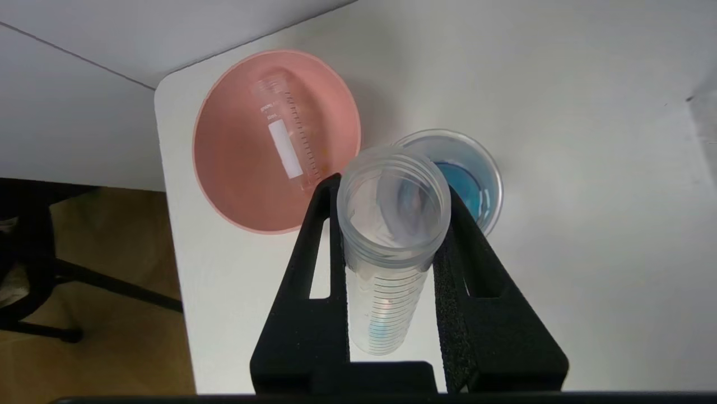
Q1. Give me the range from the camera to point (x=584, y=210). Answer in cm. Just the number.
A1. 29.2

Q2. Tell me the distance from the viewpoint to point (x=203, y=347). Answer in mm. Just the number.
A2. 389

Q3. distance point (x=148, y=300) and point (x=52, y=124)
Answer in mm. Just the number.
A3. 751

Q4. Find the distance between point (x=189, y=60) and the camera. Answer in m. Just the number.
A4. 0.400

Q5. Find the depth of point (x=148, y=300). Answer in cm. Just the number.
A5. 106.0

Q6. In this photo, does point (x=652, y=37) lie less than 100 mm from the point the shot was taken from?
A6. no

